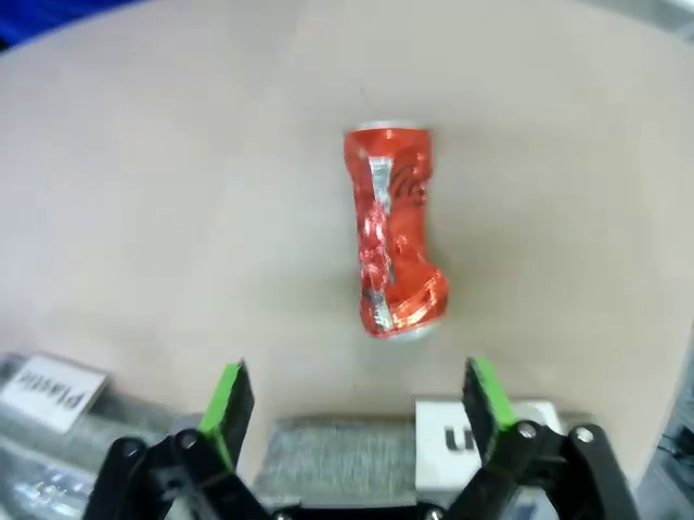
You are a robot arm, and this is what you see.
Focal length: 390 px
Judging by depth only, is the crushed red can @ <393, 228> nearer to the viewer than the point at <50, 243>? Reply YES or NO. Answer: YES
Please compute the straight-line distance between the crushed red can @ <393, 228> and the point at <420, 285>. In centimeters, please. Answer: 4 cm
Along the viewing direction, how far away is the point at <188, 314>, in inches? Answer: 12 in
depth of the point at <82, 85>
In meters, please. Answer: 0.27 m
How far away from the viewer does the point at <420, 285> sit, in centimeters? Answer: 23 cm
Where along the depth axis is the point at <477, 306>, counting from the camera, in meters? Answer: 0.27 m
